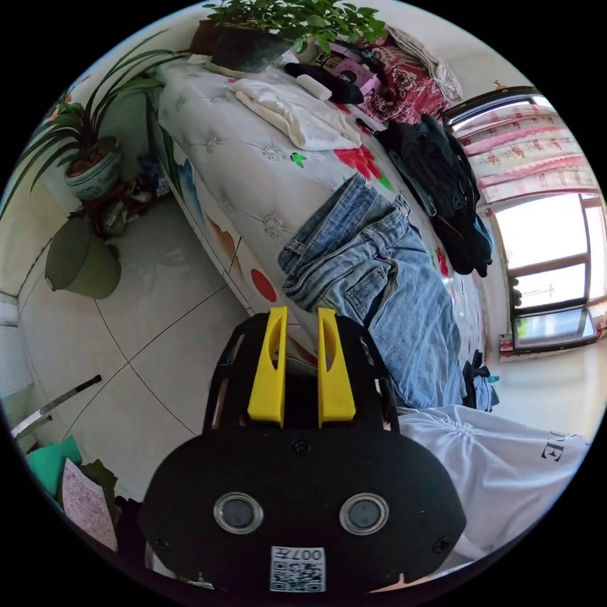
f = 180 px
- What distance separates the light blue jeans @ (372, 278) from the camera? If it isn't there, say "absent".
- The image puts the light blue jeans @ (372, 278) at a depth of 0.207 meters.
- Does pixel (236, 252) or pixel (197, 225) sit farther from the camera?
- Of the two, pixel (236, 252) and pixel (197, 225), the farther is pixel (197, 225).
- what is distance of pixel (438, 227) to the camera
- The image puts pixel (438, 227) at a depth of 0.555 meters.
